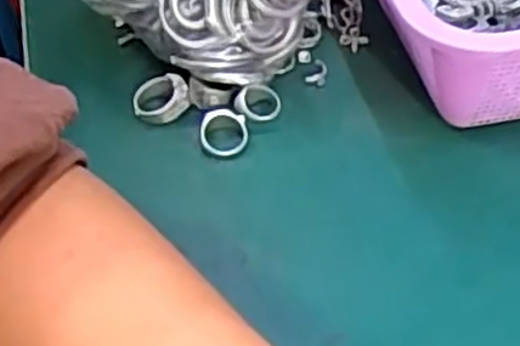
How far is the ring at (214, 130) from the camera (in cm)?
41.4
